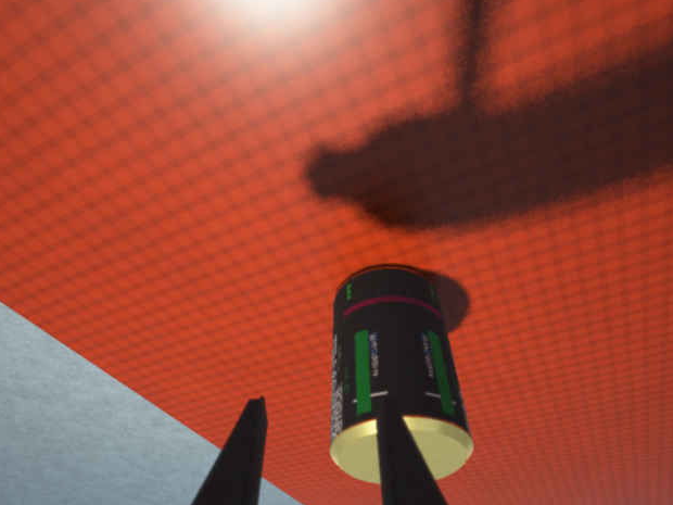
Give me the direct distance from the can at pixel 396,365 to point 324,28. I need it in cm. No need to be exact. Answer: ~16 cm
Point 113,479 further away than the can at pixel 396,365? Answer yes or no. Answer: yes
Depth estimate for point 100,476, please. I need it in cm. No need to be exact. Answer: ~213 cm
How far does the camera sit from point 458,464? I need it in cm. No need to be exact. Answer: ~22 cm
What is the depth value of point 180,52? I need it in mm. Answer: ~191 mm
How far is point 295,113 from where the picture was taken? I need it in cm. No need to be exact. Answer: ~21 cm
